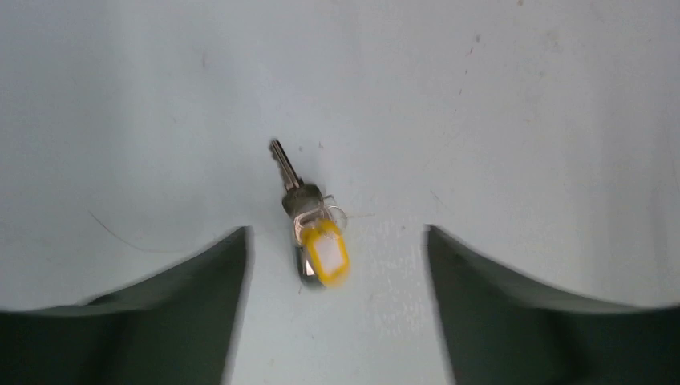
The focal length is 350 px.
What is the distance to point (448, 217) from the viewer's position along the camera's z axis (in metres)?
0.239

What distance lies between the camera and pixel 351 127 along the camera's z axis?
22.4cm

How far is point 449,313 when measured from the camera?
11.5cm

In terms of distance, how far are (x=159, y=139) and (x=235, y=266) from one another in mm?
117

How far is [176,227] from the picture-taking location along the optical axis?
201 mm

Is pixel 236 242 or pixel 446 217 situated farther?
pixel 446 217

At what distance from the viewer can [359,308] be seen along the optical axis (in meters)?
0.225

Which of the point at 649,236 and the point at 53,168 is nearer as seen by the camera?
the point at 53,168

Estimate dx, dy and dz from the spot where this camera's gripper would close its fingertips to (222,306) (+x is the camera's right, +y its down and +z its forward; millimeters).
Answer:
(-37, 17, -39)

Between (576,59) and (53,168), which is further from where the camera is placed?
(576,59)

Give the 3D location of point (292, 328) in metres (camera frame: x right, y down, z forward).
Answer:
(-0.031, 0.085, 0.215)

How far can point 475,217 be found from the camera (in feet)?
0.797

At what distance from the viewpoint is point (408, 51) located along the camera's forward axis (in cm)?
23.3

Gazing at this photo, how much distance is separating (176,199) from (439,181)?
169mm

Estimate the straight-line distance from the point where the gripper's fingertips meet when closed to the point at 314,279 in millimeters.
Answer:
79

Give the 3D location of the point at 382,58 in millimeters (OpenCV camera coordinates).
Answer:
(26, -89, 229)

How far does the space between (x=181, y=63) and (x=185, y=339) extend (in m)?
0.172

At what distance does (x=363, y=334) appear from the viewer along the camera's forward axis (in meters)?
0.225

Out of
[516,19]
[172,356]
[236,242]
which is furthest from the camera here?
[516,19]

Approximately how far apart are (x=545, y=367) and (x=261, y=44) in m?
0.213

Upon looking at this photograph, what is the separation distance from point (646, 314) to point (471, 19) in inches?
9.84

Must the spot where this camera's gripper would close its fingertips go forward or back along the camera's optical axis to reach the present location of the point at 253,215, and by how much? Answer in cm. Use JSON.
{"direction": "forward", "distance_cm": 6.1}

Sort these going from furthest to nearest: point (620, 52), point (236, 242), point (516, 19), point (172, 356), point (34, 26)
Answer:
point (620, 52), point (516, 19), point (34, 26), point (236, 242), point (172, 356)

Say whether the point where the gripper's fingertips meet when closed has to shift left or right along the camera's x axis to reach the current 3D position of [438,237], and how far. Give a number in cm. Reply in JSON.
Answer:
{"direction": "right", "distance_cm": 3.8}

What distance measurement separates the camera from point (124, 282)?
0.640 ft

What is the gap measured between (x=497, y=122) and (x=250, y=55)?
17.5 centimetres

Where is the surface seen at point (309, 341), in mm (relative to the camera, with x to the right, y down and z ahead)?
(-21, 94, 217)
